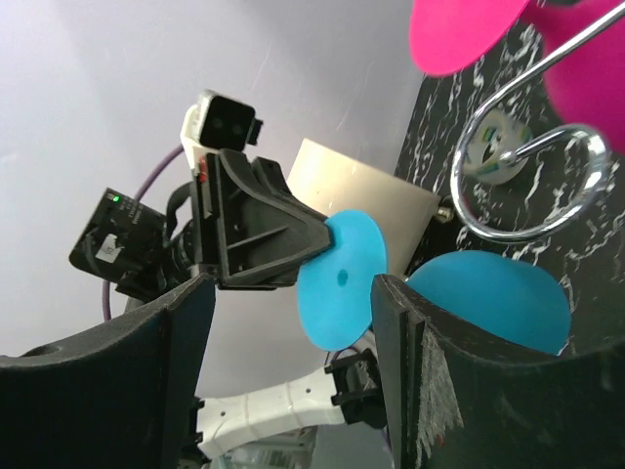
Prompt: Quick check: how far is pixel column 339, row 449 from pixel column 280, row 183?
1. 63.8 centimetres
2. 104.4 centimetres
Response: 1

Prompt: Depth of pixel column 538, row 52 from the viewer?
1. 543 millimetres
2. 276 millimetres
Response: 1

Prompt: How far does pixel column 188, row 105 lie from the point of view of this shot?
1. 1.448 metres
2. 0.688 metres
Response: 2

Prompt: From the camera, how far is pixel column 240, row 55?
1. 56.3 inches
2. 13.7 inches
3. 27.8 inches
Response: 3

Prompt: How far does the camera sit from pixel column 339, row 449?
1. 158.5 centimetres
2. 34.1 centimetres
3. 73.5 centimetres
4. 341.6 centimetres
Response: 3

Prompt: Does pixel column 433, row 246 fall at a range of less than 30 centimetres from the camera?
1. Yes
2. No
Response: 2

